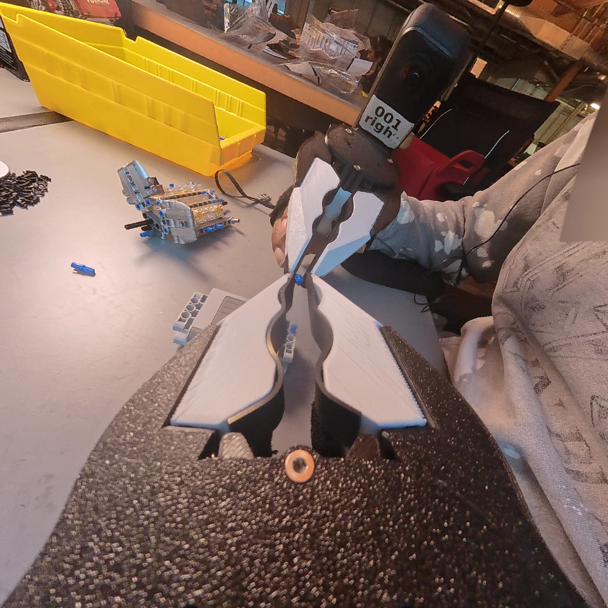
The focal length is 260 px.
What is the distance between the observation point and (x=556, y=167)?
27.7 cm

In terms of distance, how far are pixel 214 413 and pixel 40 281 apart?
0.743 feet

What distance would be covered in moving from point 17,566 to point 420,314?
0.368 metres

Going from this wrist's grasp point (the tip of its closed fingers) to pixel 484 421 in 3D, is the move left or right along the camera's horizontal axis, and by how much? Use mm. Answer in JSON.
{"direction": "right", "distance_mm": 137}

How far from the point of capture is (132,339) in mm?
190

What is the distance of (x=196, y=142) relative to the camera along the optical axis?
14.29 inches

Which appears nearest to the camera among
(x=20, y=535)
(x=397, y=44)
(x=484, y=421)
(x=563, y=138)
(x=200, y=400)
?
(x=200, y=400)

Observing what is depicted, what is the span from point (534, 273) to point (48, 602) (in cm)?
32.2

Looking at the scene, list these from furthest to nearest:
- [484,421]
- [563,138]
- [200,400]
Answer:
[563,138], [484,421], [200,400]

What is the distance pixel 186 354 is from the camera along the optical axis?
0.274 feet

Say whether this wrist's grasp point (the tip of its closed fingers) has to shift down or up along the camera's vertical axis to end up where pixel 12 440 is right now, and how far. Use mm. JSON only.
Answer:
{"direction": "down", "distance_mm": 86}

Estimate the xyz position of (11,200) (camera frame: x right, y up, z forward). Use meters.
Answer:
(-0.274, 0.097, 0.238)

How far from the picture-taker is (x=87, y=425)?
14.7cm

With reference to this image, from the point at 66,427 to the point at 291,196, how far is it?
7.69 inches

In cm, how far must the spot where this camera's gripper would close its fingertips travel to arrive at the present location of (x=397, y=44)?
16.1

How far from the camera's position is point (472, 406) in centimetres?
20.9

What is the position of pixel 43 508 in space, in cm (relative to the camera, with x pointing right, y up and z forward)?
(-12.3, -9.7, 12.1)

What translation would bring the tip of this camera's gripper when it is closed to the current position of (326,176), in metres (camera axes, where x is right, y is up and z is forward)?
(0.017, 0.082, 0.040)

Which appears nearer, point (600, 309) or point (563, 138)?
point (600, 309)

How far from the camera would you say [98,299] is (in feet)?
0.664

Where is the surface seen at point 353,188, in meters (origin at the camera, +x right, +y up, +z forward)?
(0.042, 0.099, 0.217)

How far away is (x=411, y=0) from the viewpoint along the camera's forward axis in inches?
172.25

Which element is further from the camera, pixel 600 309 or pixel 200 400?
pixel 600 309

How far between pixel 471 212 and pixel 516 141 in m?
1.031

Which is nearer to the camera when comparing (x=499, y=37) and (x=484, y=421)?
(x=484, y=421)

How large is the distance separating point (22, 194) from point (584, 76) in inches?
304.87

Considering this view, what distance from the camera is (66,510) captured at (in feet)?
0.362
